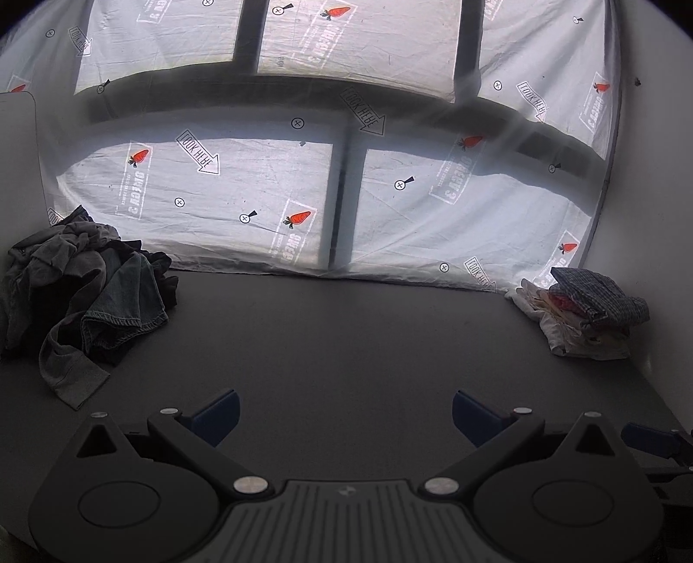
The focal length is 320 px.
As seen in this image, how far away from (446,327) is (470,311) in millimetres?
132

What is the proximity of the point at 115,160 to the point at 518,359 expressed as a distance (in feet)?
3.758

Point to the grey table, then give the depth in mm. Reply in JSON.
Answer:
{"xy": [347, 347], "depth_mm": 624}

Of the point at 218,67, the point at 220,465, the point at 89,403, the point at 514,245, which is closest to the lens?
the point at 220,465

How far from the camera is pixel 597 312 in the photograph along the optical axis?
59.1 centimetres

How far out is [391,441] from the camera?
435 mm

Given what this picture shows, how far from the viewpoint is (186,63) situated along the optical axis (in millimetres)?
545

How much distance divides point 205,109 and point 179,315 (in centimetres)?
50.0

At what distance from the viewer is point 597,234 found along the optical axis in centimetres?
84.9

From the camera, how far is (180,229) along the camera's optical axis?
31.56 inches

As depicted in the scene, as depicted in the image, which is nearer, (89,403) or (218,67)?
(89,403)

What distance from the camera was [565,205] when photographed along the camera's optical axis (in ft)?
2.644

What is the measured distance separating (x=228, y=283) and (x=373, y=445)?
0.559 meters

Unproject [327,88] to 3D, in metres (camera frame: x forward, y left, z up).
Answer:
(0.630, 0.043, 0.528)

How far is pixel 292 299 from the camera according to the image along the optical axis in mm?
754

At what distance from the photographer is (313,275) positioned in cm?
86.9

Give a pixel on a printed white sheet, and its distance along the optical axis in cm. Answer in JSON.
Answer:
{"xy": [269, 195], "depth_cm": 77.0}

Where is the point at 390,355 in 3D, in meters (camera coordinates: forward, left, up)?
(0.615, -0.087, -0.082)

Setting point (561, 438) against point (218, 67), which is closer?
point (561, 438)
